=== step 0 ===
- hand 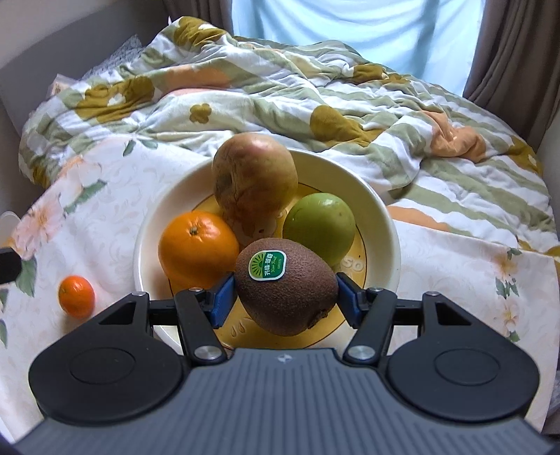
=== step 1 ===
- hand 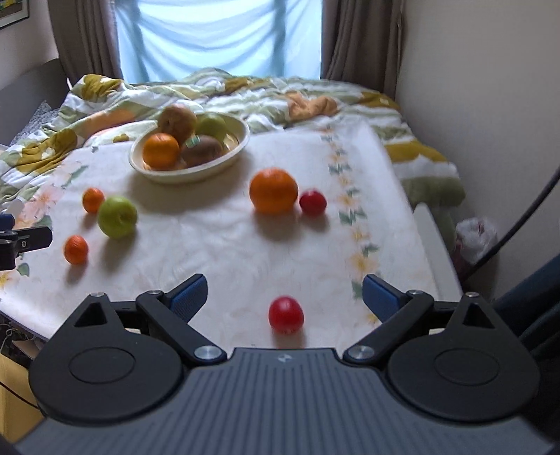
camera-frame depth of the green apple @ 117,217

25.1 centimetres

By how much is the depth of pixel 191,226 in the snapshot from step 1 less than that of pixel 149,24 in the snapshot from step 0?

74.8 centimetres

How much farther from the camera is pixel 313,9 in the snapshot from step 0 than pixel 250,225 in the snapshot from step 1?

72.5 centimetres

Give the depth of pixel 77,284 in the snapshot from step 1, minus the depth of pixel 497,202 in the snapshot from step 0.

-25.3 centimetres

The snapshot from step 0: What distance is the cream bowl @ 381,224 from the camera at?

19.0 centimetres

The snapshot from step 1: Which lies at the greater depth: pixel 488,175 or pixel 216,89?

pixel 216,89

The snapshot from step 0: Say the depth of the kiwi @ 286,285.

11.3 centimetres

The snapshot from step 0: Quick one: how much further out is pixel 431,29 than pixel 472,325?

78.1 centimetres

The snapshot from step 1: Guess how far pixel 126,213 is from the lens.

26.2 centimetres

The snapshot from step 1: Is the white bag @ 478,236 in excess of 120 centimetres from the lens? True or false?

false

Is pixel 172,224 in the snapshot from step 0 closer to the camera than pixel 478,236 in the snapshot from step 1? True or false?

true

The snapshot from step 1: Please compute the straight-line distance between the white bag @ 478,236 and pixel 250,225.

68.8 centimetres

